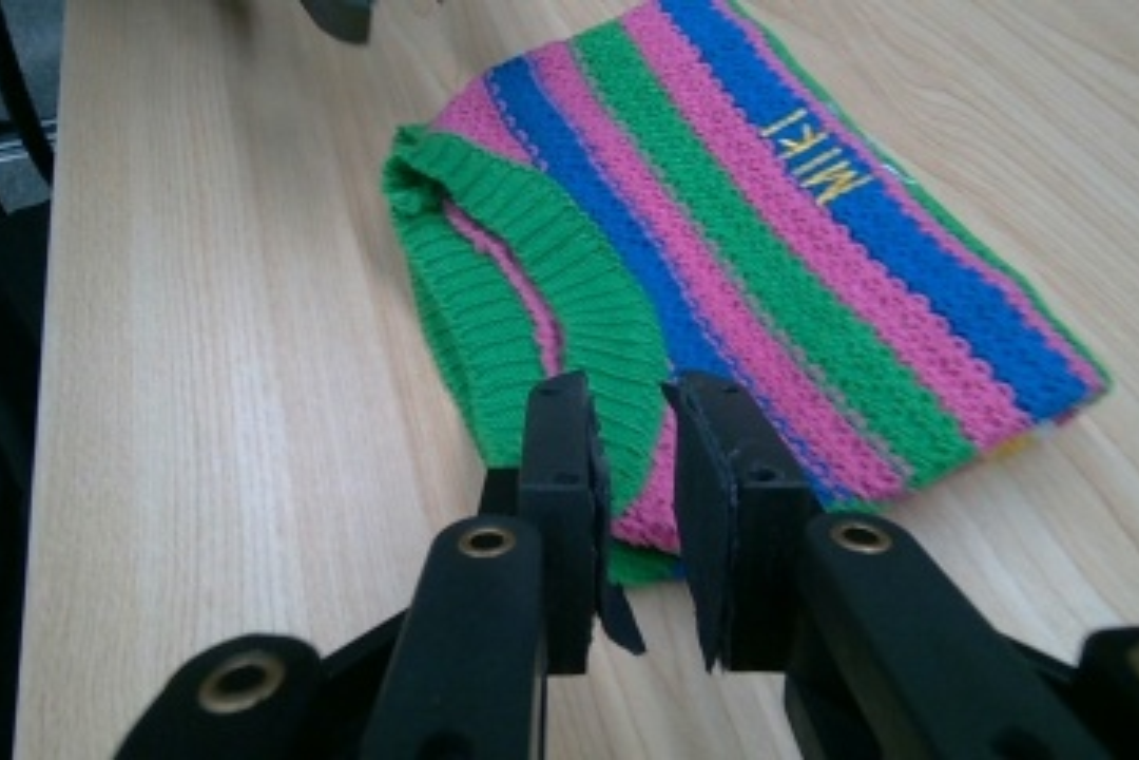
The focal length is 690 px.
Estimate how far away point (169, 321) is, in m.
0.18
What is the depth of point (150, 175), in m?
0.21
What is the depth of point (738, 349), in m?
0.16
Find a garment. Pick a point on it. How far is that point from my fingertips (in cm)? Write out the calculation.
Where the fingertips would meet: pixel (631, 432), depth ≈ 11.2 cm
Garment: pixel (659, 226), depth ≈ 17.7 cm
Forward = object depth − fingertip depth = 17.7 − 11.2 = 6.5 cm
Right of the fingertips ≈ 1.3 cm
Down from the fingertips ≈ -4.8 cm
Distance = √(forward² + right² + down²) = √(6.5² + 1.3² + (-4.8)²) = 8.2 cm
